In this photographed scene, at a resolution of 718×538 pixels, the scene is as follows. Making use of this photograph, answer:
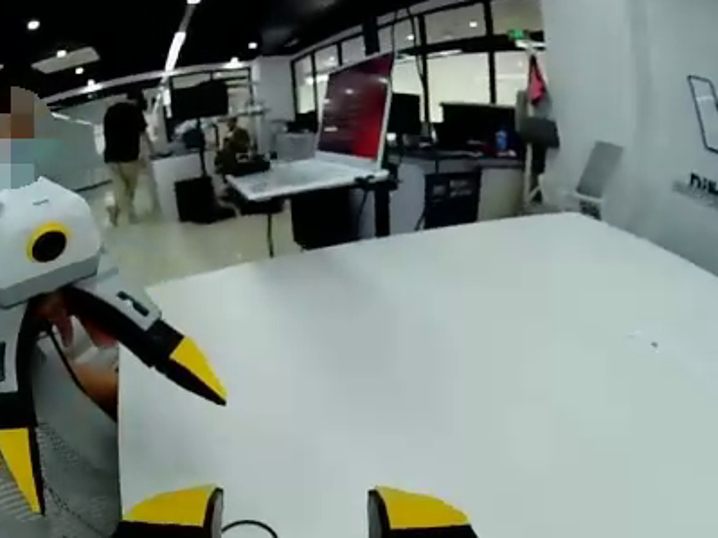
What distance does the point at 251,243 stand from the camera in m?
2.892

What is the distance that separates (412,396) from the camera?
31.7cm

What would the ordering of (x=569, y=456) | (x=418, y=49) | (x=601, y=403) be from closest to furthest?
(x=569, y=456) < (x=601, y=403) < (x=418, y=49)

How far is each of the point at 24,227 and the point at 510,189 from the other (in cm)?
251.8

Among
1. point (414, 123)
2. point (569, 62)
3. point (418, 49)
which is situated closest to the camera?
point (569, 62)

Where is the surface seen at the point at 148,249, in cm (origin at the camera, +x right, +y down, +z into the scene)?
(-174.2, -19.4, 283.1)

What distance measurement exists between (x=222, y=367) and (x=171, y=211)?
3.677m

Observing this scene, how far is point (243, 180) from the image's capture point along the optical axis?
78.0 cm

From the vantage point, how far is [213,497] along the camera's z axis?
86 mm

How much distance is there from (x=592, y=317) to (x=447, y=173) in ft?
5.816

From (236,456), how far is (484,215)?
2315 mm

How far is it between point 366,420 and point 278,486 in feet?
0.301

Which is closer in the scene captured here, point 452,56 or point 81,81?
point 452,56

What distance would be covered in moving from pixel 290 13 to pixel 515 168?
3.338m

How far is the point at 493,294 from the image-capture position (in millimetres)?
507

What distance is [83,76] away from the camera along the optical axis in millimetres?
3718

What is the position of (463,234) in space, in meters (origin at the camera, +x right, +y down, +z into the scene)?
(0.213, -0.071, 0.754)

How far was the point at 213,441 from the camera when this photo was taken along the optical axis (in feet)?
0.842

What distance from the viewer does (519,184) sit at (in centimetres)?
232.3

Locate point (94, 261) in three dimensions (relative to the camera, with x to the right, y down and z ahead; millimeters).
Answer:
(-163, -8, 196)

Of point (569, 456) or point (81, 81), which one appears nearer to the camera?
point (569, 456)

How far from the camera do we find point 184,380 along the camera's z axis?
8.46 inches

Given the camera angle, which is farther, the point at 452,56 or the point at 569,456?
the point at 452,56
